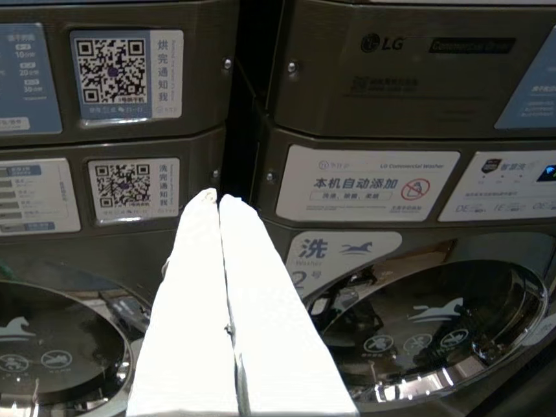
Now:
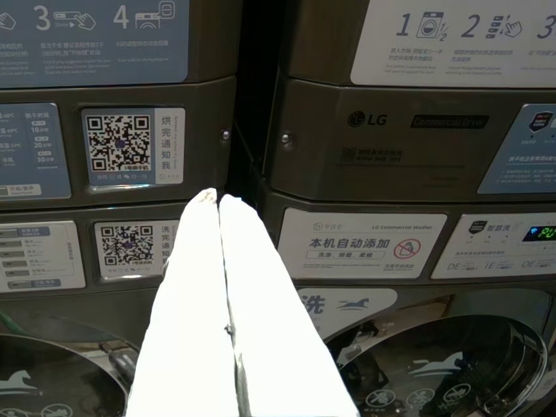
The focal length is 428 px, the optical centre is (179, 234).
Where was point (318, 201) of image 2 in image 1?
[325, 137]
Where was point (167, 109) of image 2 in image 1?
[163, 31]
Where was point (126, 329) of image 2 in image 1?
[124, 276]
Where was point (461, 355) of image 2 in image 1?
[461, 301]
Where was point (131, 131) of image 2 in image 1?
[124, 57]
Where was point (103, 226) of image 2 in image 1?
[97, 165]
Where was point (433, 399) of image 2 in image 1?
[430, 344]
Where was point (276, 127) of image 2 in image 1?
[281, 56]
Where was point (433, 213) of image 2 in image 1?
[446, 150]
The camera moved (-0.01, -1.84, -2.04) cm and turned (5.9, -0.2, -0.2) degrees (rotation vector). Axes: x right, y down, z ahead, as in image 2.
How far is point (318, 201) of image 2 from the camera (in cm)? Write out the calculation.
Match in image 1: (325, 137)
Lens distortion: small
With the camera's turn undone = (325, 137) rotated by (-5.9, 0.2, 0.2) degrees = (324, 183)
Disparity in y = 183 - 201 = -18 px
Pixels from centre = 183 - 234 = -51 px
Depth = (focal length × move down - pixels from centre × move ahead) / disparity = (428 × (-1.84) - (-51) × (-2.04)) / (-18) = (-787.52 - 104.04) / (-18) = -891.56 / (-18) = 49.5 cm
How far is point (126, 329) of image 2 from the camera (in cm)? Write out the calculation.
Match in image 1: (124, 276)
Lens distortion: small
With the camera's turn undone = (124, 276) rotated by (-5.9, 0.2, 0.2) degrees = (124, 321)
Disparity in y = 321 - 329 = -8 px, too small to triangulate
Depth by eye ≈ 60.8 cm
